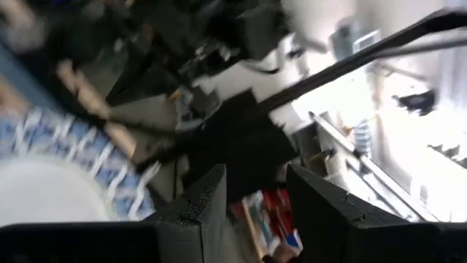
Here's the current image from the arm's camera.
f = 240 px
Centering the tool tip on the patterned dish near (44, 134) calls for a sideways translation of 200 mm left.
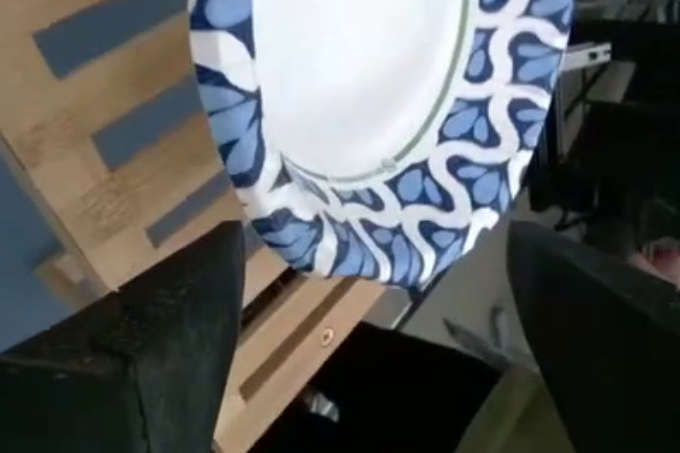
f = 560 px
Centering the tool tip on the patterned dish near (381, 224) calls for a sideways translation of 8 mm right.
